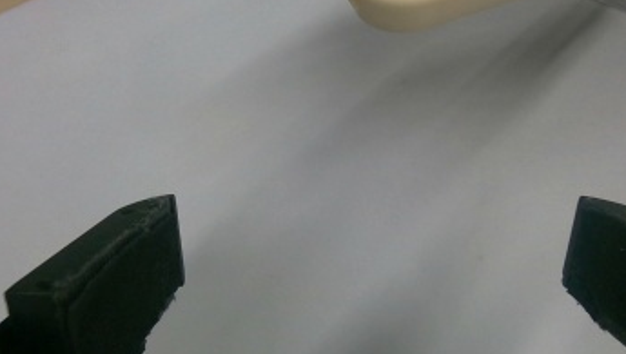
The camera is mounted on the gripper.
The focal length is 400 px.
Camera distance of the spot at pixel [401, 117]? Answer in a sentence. The spot at pixel [401, 117] appears at a camera distance of 20.7 centimeters.
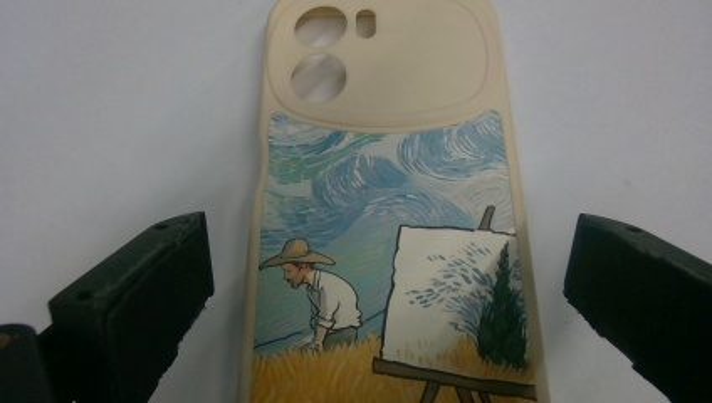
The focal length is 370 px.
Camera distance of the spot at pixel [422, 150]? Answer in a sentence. The spot at pixel [422, 150] appears at a camera distance of 11.5 centimeters.
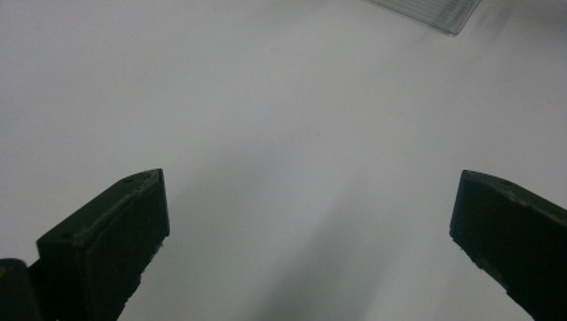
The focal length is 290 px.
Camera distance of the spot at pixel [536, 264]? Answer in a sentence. The spot at pixel [536, 264] appears at a camera distance of 6.6 centimeters.
